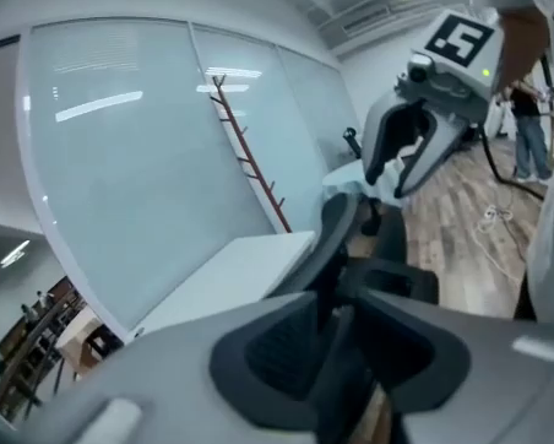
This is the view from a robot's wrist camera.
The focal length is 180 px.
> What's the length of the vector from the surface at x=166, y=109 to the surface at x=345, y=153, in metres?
2.40
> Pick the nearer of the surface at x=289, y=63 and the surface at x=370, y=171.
surface at x=370, y=171
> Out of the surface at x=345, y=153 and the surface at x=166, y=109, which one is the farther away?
surface at x=345, y=153
